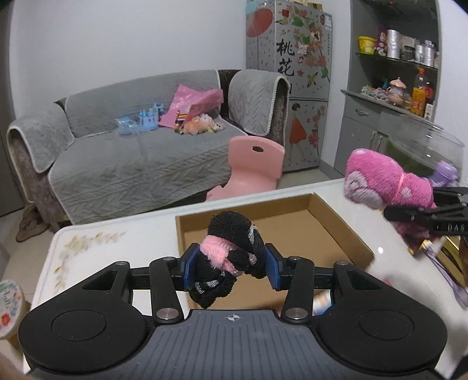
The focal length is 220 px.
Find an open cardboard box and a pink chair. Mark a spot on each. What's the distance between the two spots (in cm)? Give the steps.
Open cardboard box: pixel (292, 231), depth ≈ 44.9 cm
Pink chair: pixel (251, 169), depth ≈ 99.6 cm
Offset in the image plane ≈ 20.5 cm
Depth offset = 99.6 - 44.9 = 54.7 cm
Distance = √(offset in the image plane² + depth offset²) = √(20.5² + 54.7²) = 58.4 cm
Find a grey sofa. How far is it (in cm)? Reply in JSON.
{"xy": [132, 158], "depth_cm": 99.7}
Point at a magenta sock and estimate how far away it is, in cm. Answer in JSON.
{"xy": [380, 181], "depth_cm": 19.0}
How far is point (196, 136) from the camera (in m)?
1.14
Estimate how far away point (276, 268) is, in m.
0.11
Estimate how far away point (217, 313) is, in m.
0.06
